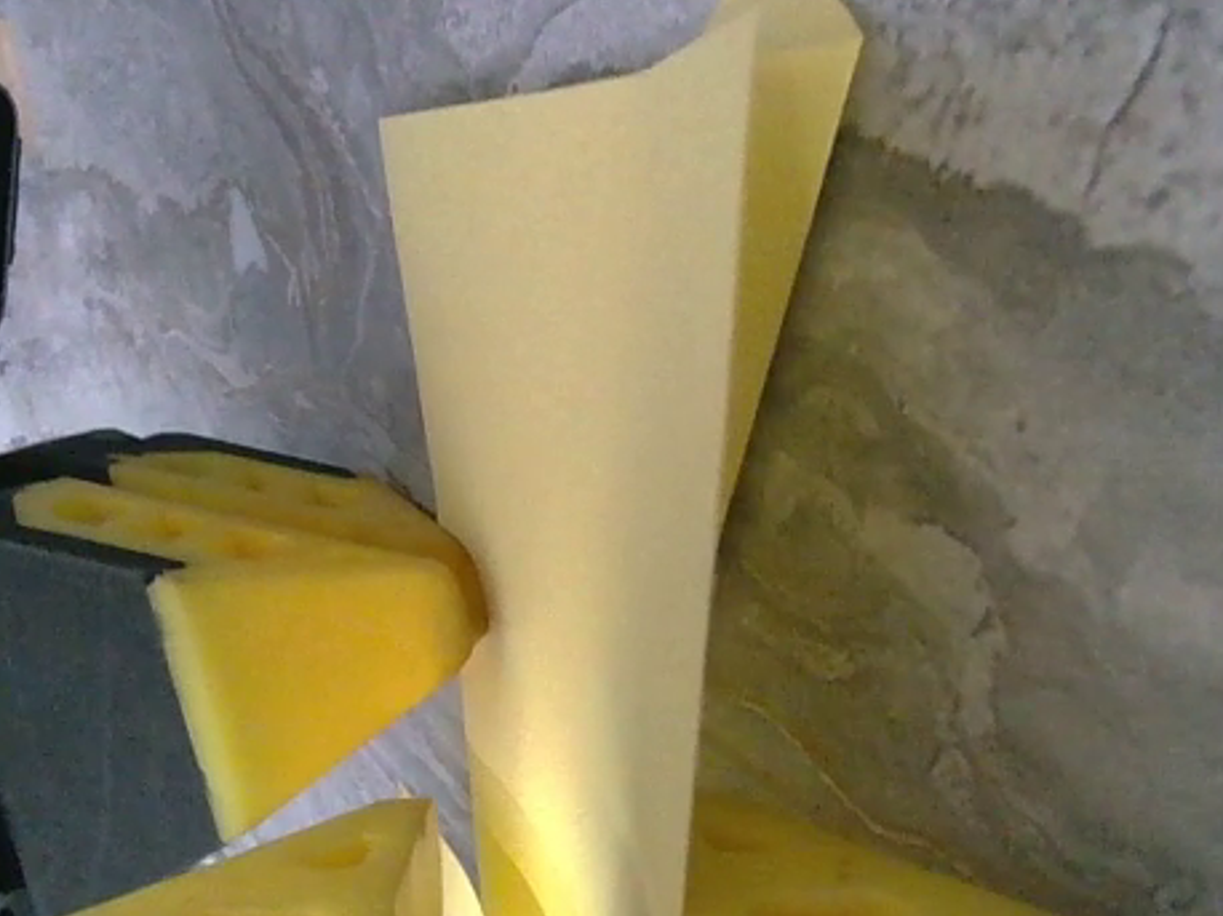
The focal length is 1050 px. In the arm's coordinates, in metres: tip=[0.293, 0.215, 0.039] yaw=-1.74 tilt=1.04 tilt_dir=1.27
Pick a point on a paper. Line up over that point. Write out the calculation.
Paper: pixel (596, 233)
Where the gripper would land: (756, 749)
Gap right in the picture ≈ -0.013 m
Gap up in the picture ≈ 0.052 m
Picture right, in the arm's axes = (cos(yaw), sin(yaw)) = (cos(-1.74), sin(-1.74)) = (-0.168, -0.986)
Picture up, in the arm's axes = (-sin(yaw), cos(yaw)) = (0.986, -0.168)
Move = gap right × picture right + gap up × picture up = -0.013 × (-0.168, -0.986) + 0.052 × (0.986, -0.168) = (0.053, 0.004) m
Goal = tip + move = (0.293, 0.215) + (0.053, 0.004) = (0.346, 0.219) m
Length of the move = √(0.053² + 0.004²) = 0.053 m
Lined up to begin with (within 0.02 m)? 0.053 ≥ 0.02, so no
